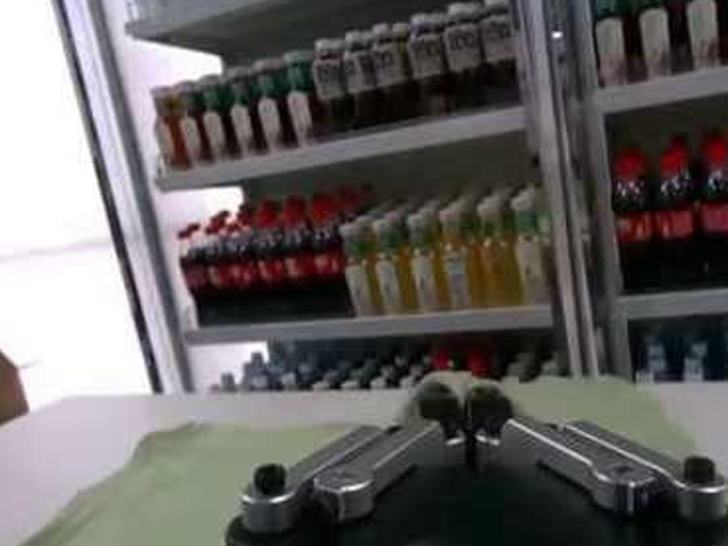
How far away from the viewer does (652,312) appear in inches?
42.15

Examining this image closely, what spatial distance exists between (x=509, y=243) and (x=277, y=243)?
512 mm

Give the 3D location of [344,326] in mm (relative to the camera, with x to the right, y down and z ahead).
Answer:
(-36, 109, 1360)

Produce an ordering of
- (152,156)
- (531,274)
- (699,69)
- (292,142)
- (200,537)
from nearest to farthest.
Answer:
(200,537) → (699,69) → (531,274) → (292,142) → (152,156)

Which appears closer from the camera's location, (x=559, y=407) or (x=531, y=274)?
(x=559, y=407)

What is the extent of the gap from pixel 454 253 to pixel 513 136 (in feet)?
1.258

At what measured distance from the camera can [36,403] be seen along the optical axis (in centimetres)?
302.7

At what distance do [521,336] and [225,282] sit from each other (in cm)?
66.7

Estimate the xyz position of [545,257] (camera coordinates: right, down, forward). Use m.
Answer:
(0.333, -0.029, 1.168)

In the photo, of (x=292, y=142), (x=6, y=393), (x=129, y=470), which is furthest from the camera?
(x=6, y=393)

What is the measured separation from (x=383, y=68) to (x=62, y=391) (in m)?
2.325

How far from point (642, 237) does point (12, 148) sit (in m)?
2.485

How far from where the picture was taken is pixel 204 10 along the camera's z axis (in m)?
1.441

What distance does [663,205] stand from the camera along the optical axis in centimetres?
105.2

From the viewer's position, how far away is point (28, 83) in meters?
2.577

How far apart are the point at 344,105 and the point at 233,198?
883 mm

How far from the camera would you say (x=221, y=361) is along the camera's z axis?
2450 mm

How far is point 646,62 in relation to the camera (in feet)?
3.445

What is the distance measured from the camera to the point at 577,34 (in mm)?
1041

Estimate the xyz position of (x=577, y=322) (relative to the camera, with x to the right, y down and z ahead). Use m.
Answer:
(0.355, 0.082, 1.055)

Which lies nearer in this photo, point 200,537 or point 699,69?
point 200,537

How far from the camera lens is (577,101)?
41.25 inches
